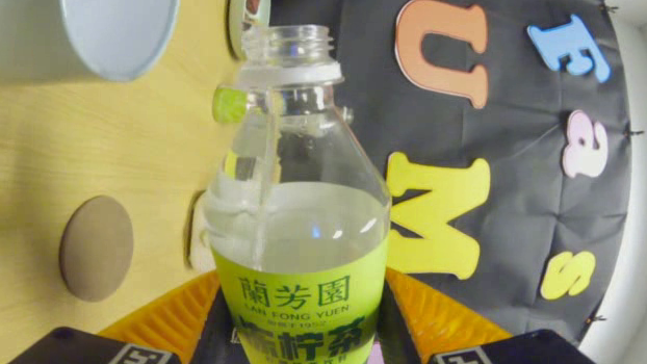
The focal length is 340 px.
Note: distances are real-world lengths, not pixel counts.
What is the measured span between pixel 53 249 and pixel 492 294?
3.212 ft

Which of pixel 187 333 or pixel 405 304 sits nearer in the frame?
pixel 187 333

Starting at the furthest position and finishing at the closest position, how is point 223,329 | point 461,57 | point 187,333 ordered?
point 461,57
point 223,329
point 187,333

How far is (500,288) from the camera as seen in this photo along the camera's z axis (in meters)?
0.819

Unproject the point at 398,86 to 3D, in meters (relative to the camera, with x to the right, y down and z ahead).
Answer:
(0.180, -0.252, 0.745)

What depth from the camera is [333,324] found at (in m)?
0.110

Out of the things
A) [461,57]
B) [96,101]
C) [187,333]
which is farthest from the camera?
[461,57]

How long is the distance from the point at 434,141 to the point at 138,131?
2.152 ft

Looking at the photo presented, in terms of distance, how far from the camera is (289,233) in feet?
0.314

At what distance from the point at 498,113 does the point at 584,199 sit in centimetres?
48.2

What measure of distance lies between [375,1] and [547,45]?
58.3cm

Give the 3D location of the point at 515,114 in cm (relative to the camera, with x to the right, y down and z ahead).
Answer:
(52.5, -18.9, 78.6)

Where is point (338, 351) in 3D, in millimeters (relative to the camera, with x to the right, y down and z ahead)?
(7, 80, 120)

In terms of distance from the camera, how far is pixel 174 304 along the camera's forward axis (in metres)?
0.111

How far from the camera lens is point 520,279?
0.825 m

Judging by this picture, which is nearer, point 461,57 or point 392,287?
point 392,287

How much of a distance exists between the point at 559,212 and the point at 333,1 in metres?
0.939

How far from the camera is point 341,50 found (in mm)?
721

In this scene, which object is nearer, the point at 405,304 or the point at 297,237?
the point at 297,237

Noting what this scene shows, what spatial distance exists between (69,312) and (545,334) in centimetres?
28.5

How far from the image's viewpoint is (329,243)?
0.097 metres

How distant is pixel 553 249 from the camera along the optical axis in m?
0.834

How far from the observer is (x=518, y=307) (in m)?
0.832
